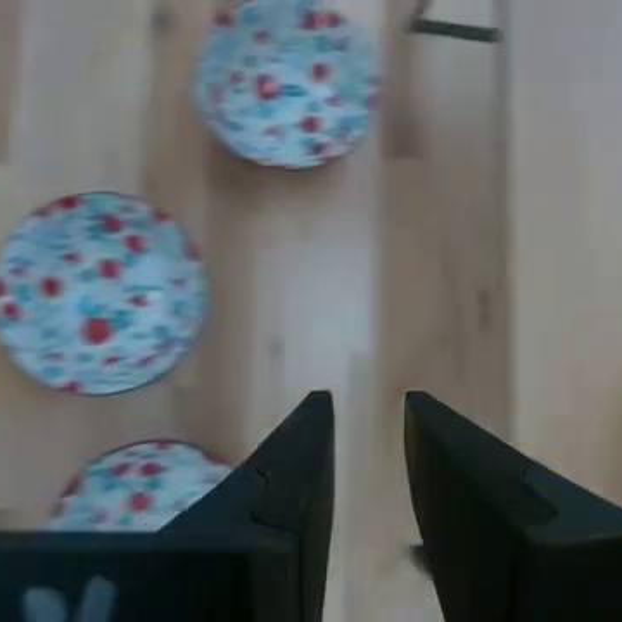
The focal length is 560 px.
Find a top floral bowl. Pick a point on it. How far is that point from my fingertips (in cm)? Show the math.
Where the fingertips would meet: at (369, 409), depth ≈ 10.9 cm
Top floral bowl: at (287, 75), depth ≈ 40.4 cm
Forward = object depth − fingertip depth = 40.4 − 10.9 = 29.5 cm
Right of the fingertips ≈ -3.0 cm
Down from the fingertips ≈ -19.2 cm
Straight-line distance = √(forward² + right² + down²) = √(29.5² + (-3.0)² + (-19.2)²) = 35.3 cm
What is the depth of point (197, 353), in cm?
38.3
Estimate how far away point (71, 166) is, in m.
0.39
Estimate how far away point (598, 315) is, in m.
0.27
